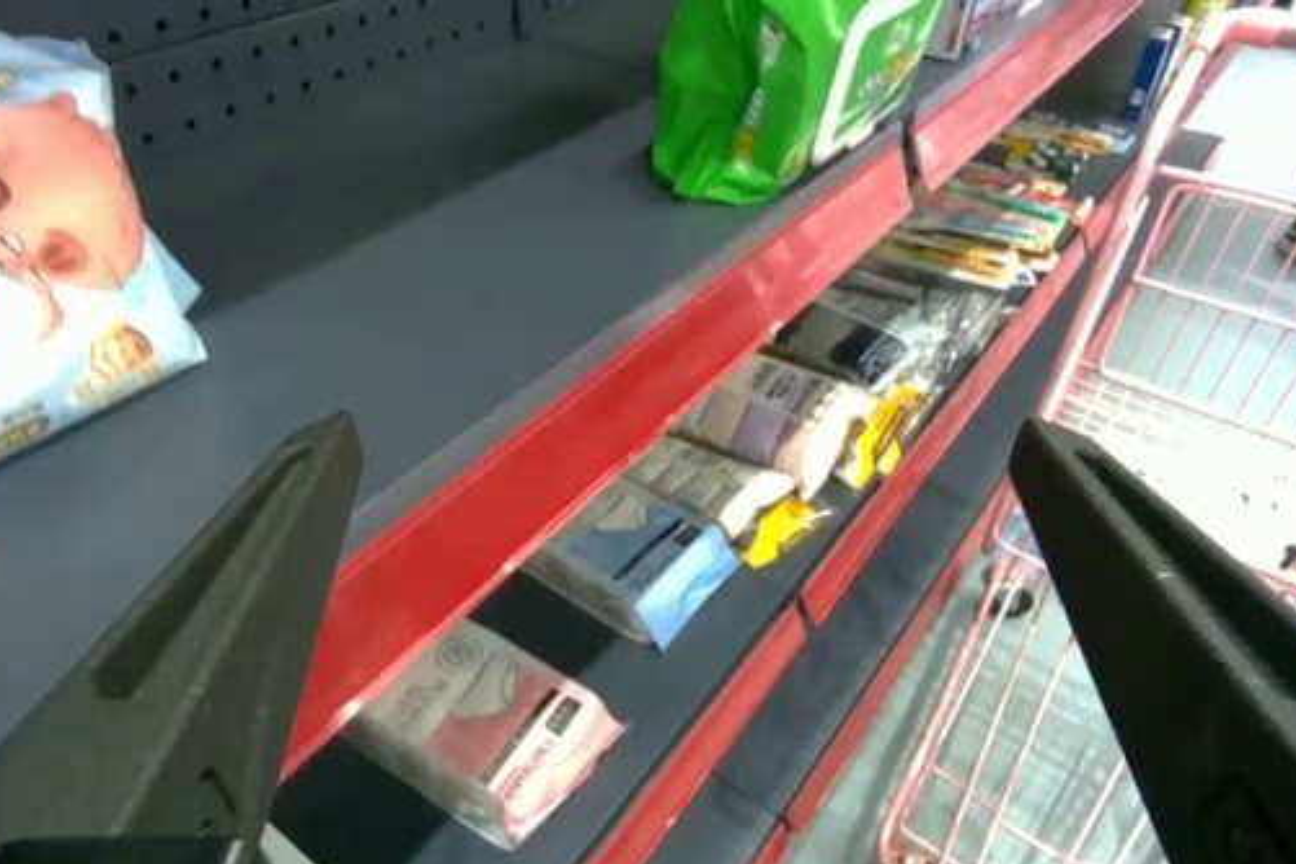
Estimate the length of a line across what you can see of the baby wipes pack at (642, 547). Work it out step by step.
Actual span ≈ 13.0 cm
Opposite edges: (596, 617), (672, 503)
Apparent span = √((672 − 596)² + (617 − 503)²) = 137 px
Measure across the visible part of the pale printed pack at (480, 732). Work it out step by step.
Actual span ≈ 12.6 cm
Opposite edges: (431, 798), (535, 660)
Apparent span = √((535 − 431)² + (798 − 660)²) = 173 px
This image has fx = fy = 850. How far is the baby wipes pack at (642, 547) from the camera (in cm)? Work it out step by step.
Distance from the camera = focal length × actual span ÷ apparent span = 850 × 13.0 ÷ 137 = 80.7 cm
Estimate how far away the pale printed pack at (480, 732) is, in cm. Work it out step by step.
Distance from the camera = focal length × actual span ÷ apparent span = 850 × 12.6 ÷ 173 = 61.9 cm
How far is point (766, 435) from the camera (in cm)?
86.5
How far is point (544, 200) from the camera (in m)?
0.42
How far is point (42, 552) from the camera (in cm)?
25.9
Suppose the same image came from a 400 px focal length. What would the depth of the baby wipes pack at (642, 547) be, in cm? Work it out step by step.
Distance from the camera = focal length × actual span ÷ apparent span = 400 × 13.0 ÷ 137 = 38.0 cm
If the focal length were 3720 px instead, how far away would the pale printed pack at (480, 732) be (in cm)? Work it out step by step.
Distance from the camera = focal length × actual span ÷ apparent span = 3720 × 12.6 ÷ 173 = 270.9 cm
